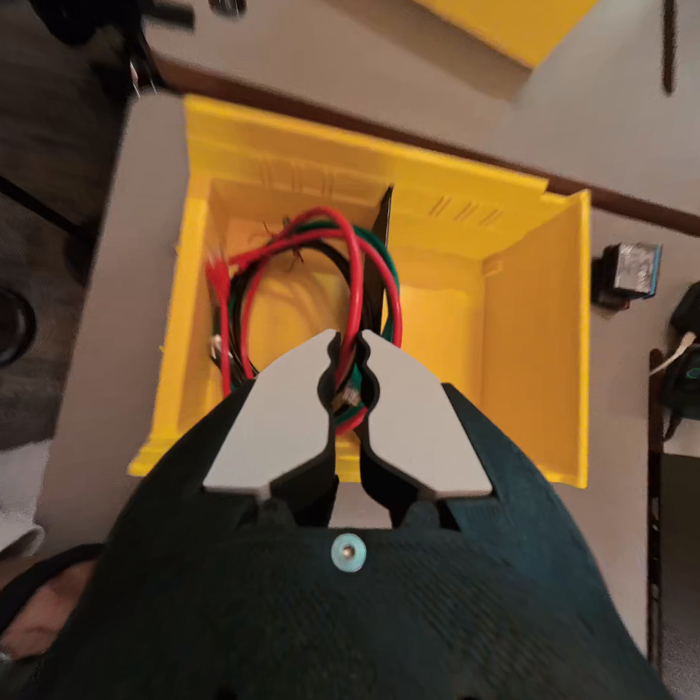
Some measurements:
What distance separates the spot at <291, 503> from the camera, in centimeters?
7.0 cm
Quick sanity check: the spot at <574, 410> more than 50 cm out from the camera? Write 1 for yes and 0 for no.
0
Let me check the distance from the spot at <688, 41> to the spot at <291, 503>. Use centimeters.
72.4 cm
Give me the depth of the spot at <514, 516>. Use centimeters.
6.0 cm
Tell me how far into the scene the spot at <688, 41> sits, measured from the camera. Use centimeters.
39.3 cm
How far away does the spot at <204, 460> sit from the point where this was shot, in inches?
2.7 in
